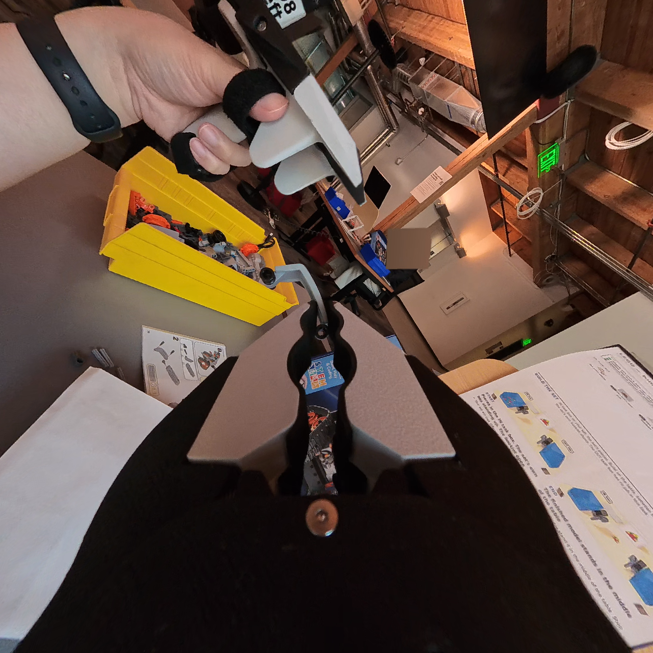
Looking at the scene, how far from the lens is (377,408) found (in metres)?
0.076

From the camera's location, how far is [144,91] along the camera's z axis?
189 millimetres

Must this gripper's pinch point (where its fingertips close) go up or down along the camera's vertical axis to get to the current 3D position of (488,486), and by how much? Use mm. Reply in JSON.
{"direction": "down", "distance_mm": 47}

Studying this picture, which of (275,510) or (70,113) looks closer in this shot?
(275,510)

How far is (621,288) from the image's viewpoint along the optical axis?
4306mm

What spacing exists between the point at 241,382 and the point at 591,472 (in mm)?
475

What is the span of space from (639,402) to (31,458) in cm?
68.7

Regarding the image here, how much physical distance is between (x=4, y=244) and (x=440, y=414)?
444 mm

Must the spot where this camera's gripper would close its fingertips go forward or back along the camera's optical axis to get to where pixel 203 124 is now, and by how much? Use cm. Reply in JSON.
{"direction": "forward", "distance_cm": 4.2}

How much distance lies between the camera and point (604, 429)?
366 millimetres

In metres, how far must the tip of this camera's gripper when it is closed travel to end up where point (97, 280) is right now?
0.352

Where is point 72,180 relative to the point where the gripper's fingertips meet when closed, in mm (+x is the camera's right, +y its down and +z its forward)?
(-379, -206, 257)

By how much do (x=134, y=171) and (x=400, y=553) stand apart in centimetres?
59.4

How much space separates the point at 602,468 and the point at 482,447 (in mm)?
441

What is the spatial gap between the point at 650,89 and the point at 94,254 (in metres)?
4.126

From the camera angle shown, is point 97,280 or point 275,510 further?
point 97,280

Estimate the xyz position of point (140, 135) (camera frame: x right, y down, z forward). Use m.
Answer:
(-0.900, -0.928, 1.329)

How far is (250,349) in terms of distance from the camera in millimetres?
98

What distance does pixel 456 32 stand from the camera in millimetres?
3890

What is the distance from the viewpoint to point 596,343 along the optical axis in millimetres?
3496

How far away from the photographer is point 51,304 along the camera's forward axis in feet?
0.956

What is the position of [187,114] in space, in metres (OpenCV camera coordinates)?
(-0.104, -0.159, 0.206)

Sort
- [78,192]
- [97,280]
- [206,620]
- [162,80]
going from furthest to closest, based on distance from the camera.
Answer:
[78,192]
[97,280]
[162,80]
[206,620]

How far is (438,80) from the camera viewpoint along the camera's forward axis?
13.573ft

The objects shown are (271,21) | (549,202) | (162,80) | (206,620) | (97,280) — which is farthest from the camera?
(549,202)

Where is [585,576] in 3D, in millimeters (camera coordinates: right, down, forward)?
(288, 278, 304)

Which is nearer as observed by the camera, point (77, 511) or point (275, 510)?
point (275, 510)
